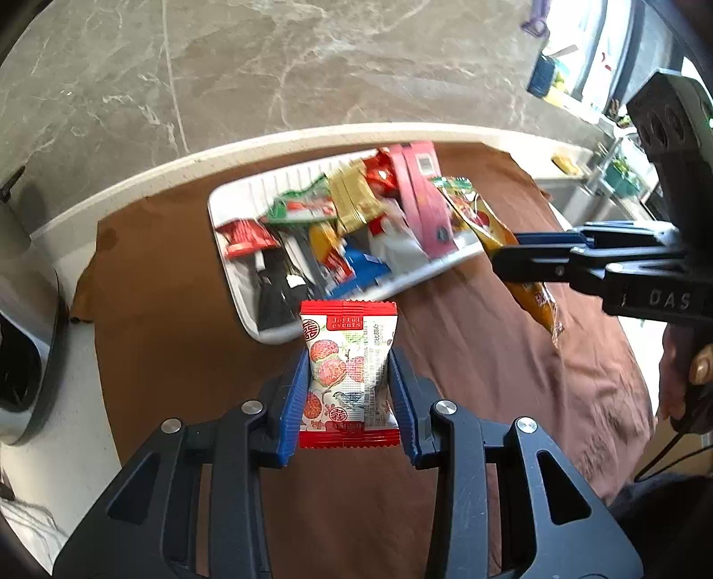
**Question:** Do you think the point at (486, 127) or the point at (454, 222) is closer to the camera? Tell me briefly.
**Answer:** The nearer one is the point at (454, 222).

**Question:** distance from camera to the point at (272, 216)? Tell me briefly.
**Answer:** It's roughly 22.7 centimeters from the lens.

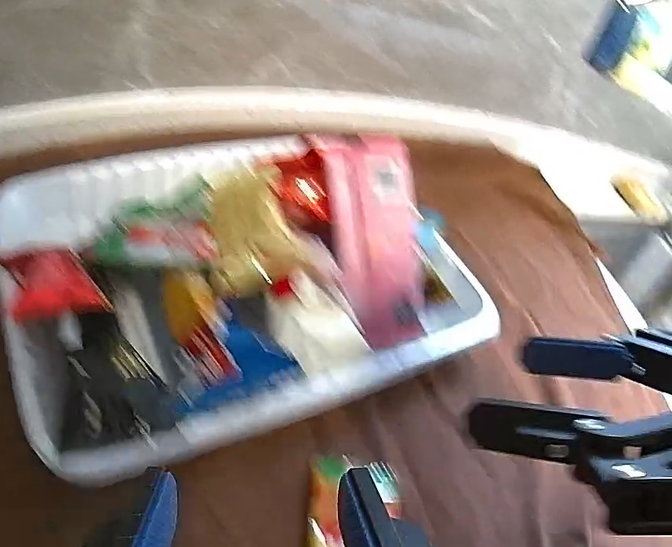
**Question:** Do you think the point at (565, 538) or the point at (502, 297) is closer to the camera? Tell me briefly.
**Answer:** The nearer one is the point at (565, 538).

**Question:** distance from camera to the point at (351, 397)? Tell me briefly.
**Answer:** It's roughly 25.8 centimeters from the lens.

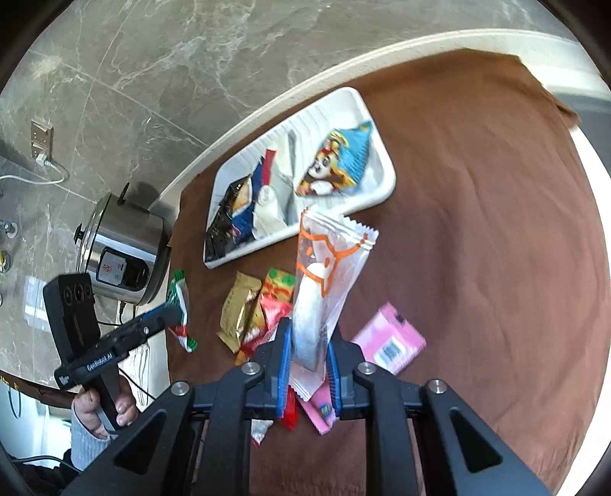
**Question:** Do you think the point at (393, 219) or the point at (220, 276) is closer to the camera? Tell me briefly.
**Answer:** The nearer one is the point at (393, 219).

**Question:** distance from camera to the point at (145, 369)? Tell me briefly.
**Answer:** It's roughly 42.9 centimeters from the lens.

